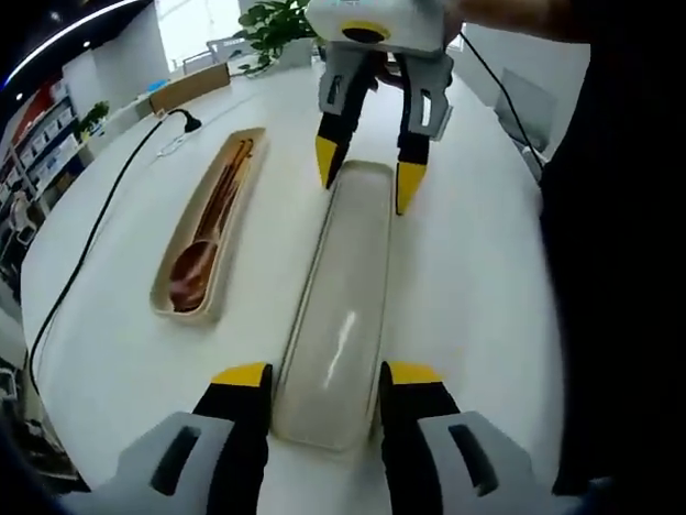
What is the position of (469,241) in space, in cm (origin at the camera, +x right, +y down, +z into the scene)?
(10.7, -1.3, 17.6)

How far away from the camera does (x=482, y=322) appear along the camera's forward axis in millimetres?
136

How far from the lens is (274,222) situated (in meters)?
0.184

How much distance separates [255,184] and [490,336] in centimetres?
24.2

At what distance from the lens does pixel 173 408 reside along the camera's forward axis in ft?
0.320

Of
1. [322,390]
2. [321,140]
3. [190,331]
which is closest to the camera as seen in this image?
[322,390]

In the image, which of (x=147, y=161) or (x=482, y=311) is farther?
(x=147, y=161)

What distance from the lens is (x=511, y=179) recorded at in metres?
0.236

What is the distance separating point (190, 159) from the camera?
261 mm

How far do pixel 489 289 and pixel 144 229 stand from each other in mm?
336

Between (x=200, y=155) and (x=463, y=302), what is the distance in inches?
13.98

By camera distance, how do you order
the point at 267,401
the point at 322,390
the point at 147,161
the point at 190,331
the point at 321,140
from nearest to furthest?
the point at 267,401
the point at 322,390
the point at 190,331
the point at 321,140
the point at 147,161

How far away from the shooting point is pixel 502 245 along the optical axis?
0.570 feet

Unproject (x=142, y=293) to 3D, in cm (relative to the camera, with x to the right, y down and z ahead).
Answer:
(-17.3, 3.1, 14.4)

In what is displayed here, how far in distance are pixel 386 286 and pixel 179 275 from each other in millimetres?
144

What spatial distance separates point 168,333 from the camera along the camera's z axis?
128mm

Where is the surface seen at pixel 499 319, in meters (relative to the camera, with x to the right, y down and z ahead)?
(0.114, 0.045, 0.137)

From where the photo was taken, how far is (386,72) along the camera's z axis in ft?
0.503

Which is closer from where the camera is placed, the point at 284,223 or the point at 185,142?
the point at 284,223

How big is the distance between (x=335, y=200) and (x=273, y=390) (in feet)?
0.494

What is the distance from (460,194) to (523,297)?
0.120 metres

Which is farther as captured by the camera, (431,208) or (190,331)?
(431,208)

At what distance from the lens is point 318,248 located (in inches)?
6.63
